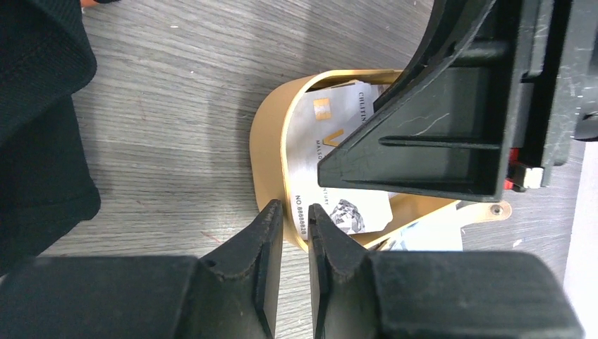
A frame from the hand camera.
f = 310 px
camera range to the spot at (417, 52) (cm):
17
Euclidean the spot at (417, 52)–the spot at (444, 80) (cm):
5
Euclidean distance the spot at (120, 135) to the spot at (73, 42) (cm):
6
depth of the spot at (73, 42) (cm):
9
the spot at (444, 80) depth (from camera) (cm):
13
